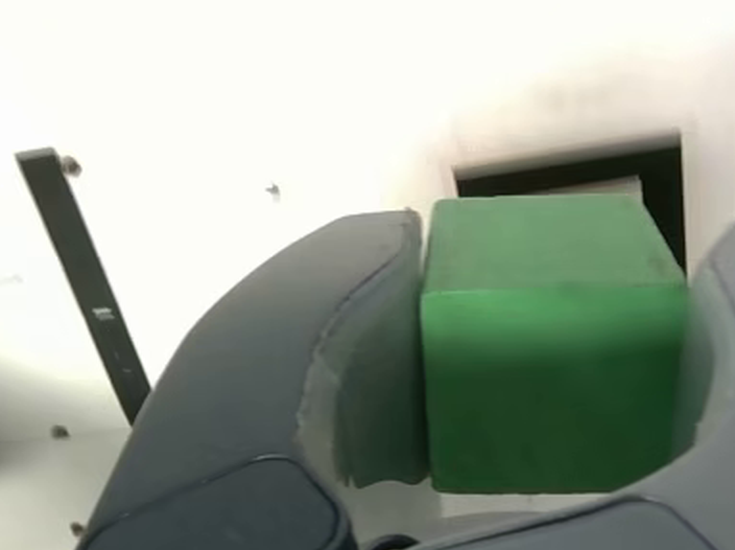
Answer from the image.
The surface at x=20, y=137 lies at roughly 34.1cm from the camera.
Out of the surface at x=595, y=332 and the surface at x=81, y=6, closest to the camera is the surface at x=595, y=332.
The depth at the surface at x=148, y=96 is 32.8cm.
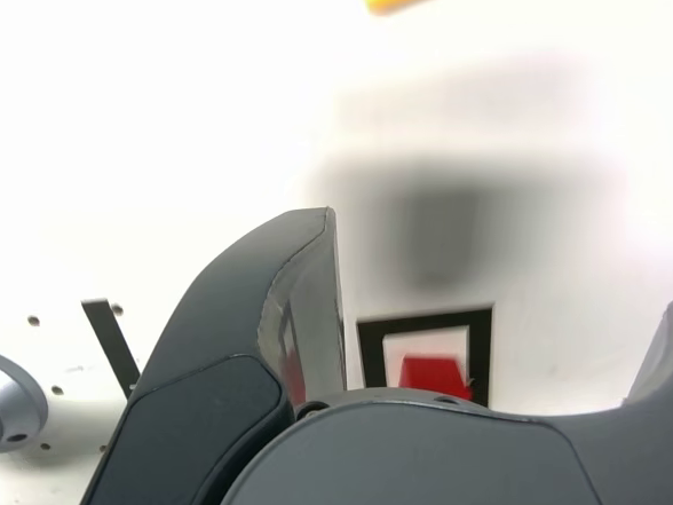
The surface at x=500, y=93 lies at roughly 25.2cm from the camera.
Out of the surface at x=203, y=377 and the surface at x=31, y=197, closest to the camera is the surface at x=203, y=377.
The depth at the surface at x=7, y=73 is 24.3cm.
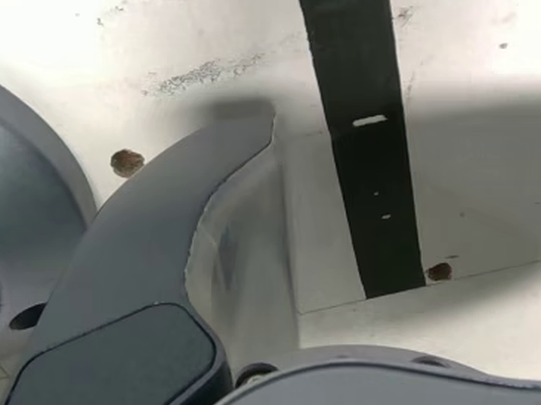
The surface at x=469, y=34 lies at roughly 13.4cm from the camera.
Out of the surface at x=382, y=5 and the surface at x=457, y=216, closest to the camera is the surface at x=382, y=5.
The depth at the surface at x=151, y=6 is 12.4cm.
